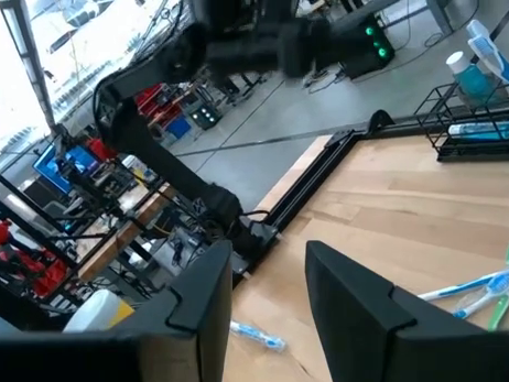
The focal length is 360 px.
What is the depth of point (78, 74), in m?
4.85
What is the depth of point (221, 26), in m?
0.43
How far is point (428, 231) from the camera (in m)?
0.51
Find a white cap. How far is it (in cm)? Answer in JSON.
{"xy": [457, 62], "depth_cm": 48.8}
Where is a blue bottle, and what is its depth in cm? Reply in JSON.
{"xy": [477, 87], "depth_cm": 49.5}
